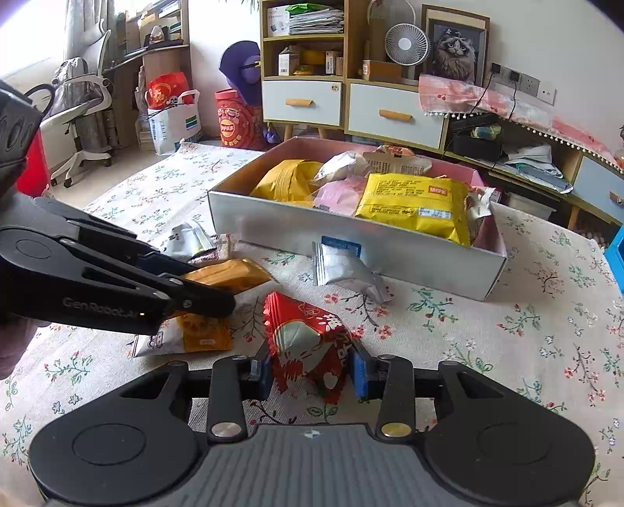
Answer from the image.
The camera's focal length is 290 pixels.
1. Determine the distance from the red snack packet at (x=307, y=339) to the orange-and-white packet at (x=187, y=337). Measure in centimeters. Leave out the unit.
9
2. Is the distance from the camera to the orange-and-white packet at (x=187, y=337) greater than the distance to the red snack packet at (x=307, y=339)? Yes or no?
Yes.
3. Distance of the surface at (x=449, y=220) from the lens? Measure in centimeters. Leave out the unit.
18
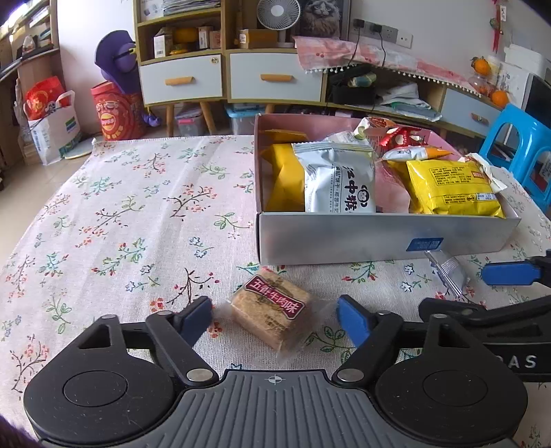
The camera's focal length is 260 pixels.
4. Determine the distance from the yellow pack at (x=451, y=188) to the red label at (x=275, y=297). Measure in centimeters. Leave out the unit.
16
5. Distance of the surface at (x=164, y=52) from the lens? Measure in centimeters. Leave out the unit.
79
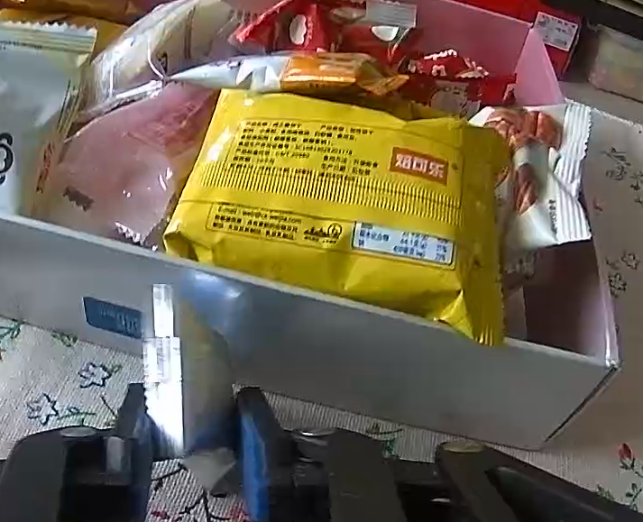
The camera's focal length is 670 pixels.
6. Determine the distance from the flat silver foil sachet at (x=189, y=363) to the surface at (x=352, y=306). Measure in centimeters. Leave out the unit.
5
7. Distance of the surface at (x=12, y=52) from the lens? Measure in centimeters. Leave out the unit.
18
